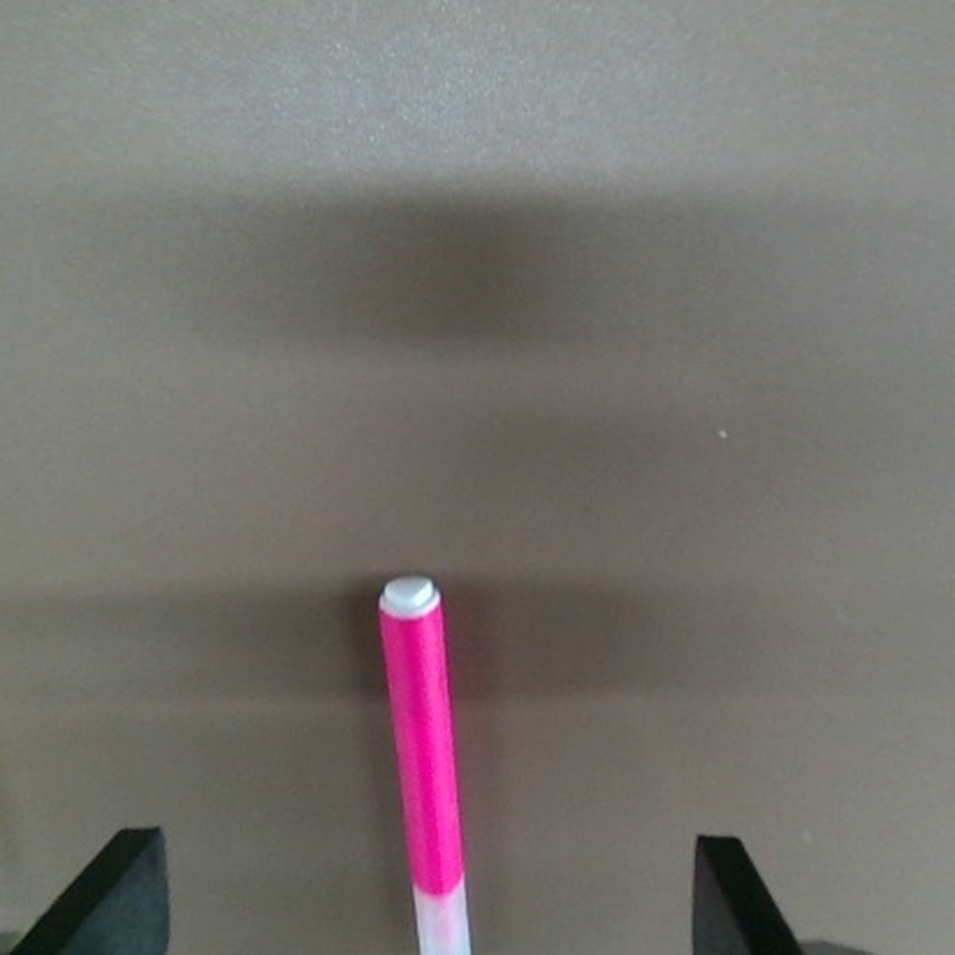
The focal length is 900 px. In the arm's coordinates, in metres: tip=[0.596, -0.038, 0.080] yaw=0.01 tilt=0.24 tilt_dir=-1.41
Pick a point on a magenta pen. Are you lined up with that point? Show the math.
Magenta pen: at (411, 617)
Spot straight below the gripper: (441, 655)
Error right in the image ≈ -0.007 m
Error up in the image ≈ 0.013 m
Image right, in the arm's axes = (cos(yaw), sin(yaw)) = (cos(0.01), sin(0.01)) = (1.000, 0.010)
Image up, in the arm's axes = (-sin(yaw), cos(yaw)) = (-0.010, 1.000)
Move = error right × image right + error up × image up = -0.007 × (1.000, 0.010) + 0.013 × (-0.010, 1.000) = (-0.007, 0.013) m
Target = tip + move = (0.596, -0.038) + (-0.007, 0.013) = (0.589, -0.025) m
Length of the move = √((-0.007)² + 0.013²) = 0.015 m
Lined up (within 0.02 m)? 0.015 < 0.02, so yes
